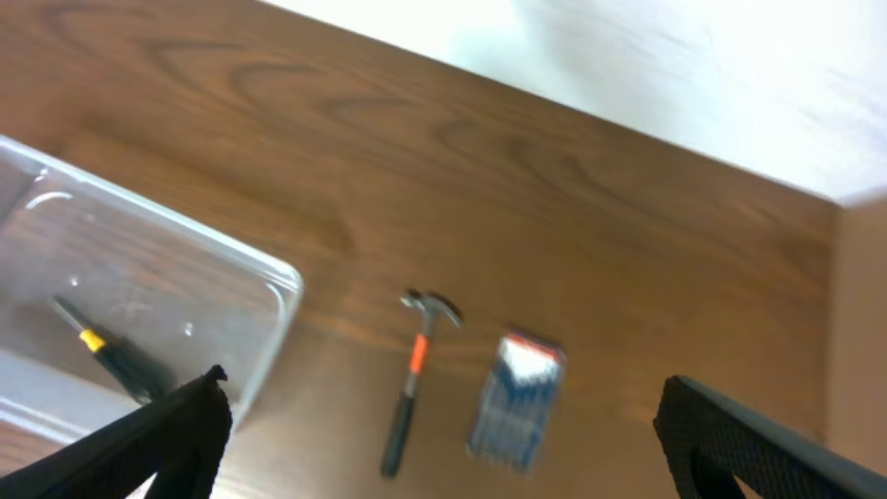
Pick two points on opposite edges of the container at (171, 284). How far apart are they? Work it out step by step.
Real size ~ 23.6 cm
Edge pixels: (55, 440), (156, 204)
Size in the image = sqrt((156 - 55)**2 + (440 - 204)**2) = 257 px
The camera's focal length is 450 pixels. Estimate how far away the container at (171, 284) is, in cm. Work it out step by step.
Distance = focal length * real size / size in the image = 450 * 23.6 / 257 = 41.3 cm
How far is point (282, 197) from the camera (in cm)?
49.2
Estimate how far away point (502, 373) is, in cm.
48.8
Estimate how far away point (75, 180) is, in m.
0.46
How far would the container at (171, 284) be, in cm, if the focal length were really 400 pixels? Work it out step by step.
Distance = focal length * real size / size in the image = 400 * 23.6 / 257 = 36.7 cm
